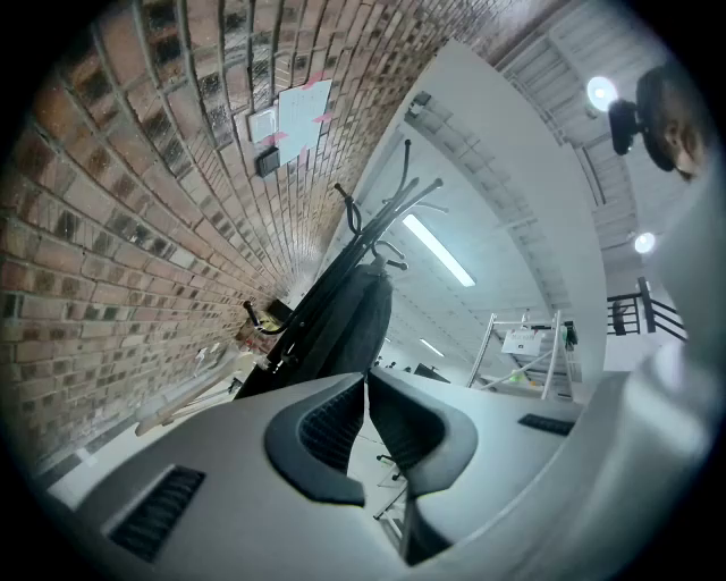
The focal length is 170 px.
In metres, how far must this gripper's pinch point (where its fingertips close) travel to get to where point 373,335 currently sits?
0.175

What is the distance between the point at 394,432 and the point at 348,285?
0.246m

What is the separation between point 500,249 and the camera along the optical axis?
5.676 ft

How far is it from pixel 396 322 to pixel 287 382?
4.636m

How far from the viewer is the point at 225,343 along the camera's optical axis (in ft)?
4.602

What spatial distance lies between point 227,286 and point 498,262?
2.771 meters

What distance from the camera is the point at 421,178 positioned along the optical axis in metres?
1.688

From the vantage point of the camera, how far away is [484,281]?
231.8 centimetres

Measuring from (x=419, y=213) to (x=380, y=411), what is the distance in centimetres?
239.8

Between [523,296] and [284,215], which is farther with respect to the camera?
[523,296]

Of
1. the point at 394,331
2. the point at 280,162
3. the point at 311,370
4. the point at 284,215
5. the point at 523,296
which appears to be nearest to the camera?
the point at 311,370

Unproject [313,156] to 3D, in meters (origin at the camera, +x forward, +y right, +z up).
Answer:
(0.671, -0.242, 0.624)

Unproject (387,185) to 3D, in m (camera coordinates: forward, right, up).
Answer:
(2.038, 0.290, 1.348)

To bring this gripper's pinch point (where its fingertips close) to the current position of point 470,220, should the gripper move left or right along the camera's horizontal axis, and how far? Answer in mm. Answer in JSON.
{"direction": "right", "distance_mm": 1204}

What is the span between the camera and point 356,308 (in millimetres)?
273

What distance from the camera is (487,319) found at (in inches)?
116.32

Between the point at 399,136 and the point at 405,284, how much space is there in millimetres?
2947

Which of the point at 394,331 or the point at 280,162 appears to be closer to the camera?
the point at 280,162

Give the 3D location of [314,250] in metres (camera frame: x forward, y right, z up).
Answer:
(2.376, -0.724, 0.549)

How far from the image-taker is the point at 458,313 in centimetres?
343.1

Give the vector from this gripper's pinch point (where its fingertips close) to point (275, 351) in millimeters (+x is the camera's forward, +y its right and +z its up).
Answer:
(228, -206, -85)

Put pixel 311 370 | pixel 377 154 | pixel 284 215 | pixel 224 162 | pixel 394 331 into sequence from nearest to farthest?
pixel 311 370 < pixel 224 162 < pixel 284 215 < pixel 377 154 < pixel 394 331

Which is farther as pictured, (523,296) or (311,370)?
(523,296)

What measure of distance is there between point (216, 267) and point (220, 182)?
0.419 m

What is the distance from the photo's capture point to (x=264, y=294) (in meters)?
1.676

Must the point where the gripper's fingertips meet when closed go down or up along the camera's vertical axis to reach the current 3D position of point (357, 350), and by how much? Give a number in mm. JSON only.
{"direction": "down", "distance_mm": 44}

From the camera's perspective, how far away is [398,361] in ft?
15.153
